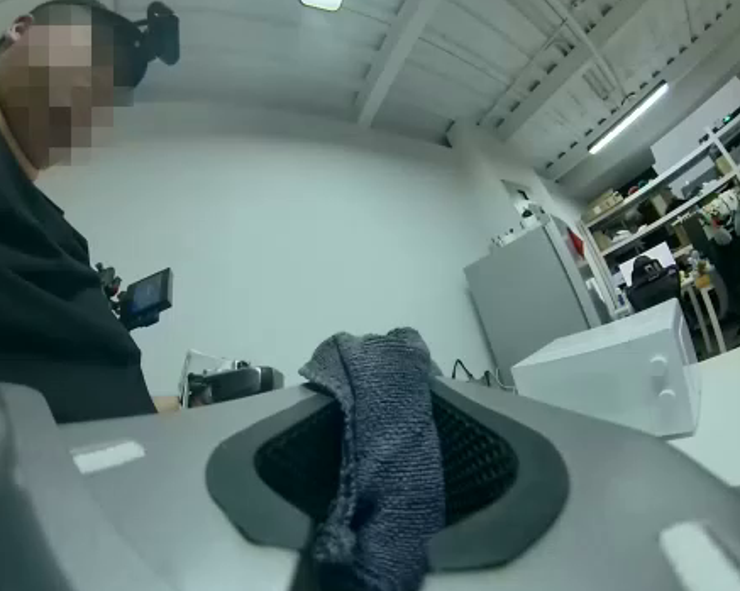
[request] Of point (176,359) and point (585,122), which has the smaller depth?
[reply] Point (176,359)
[request] For this image, determine the depth of point (471,90). Report lengths in cm. No need to be exact.
[reply] 148 centimeters
[request] I'm wondering how far point (471,90) is from point (388,300). Report lengths in cm. No need to be exact.
[reply] 175 centimeters
[request] Depth of point (622,241) from the viewer? Report lengths in cm. No need to be exact.
[reply] 201 centimeters
